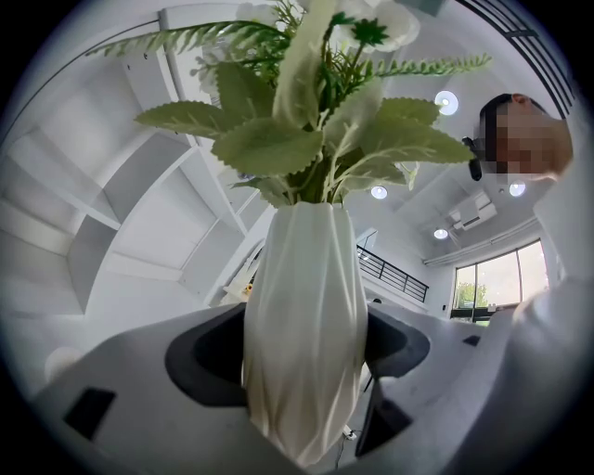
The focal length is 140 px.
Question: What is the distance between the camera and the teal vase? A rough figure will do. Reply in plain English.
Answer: I don't see a teal vase.

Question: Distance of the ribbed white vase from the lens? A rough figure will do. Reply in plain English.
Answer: From where the picture was taken, the ribbed white vase is about 70 mm away.

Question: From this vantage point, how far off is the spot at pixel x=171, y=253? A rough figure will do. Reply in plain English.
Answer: The distance between the lens and the spot at pixel x=171, y=253 is 625 mm.

